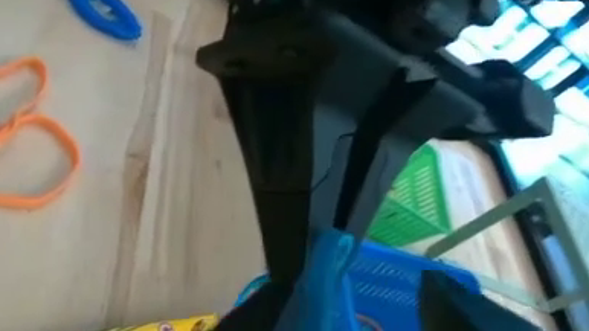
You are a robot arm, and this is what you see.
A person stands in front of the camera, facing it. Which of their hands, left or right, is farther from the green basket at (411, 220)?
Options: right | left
right

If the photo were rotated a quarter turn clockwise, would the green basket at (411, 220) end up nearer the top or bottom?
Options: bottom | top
bottom

